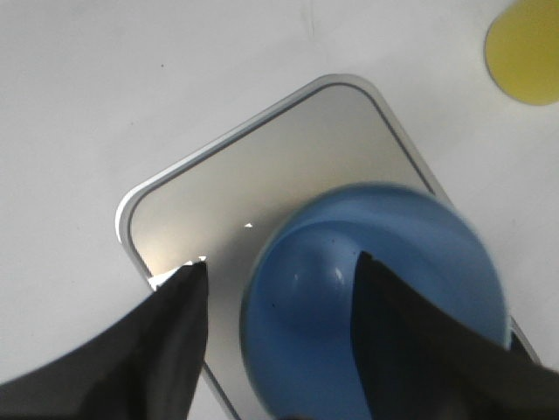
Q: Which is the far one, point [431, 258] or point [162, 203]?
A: point [162, 203]
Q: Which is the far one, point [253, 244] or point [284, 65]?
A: point [284, 65]
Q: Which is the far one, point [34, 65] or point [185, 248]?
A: point [34, 65]
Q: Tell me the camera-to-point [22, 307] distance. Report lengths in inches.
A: Roughly 8.5 inches.
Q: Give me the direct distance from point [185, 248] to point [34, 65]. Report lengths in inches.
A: roughly 5.2 inches
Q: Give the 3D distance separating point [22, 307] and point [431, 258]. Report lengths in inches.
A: roughly 7.8 inches
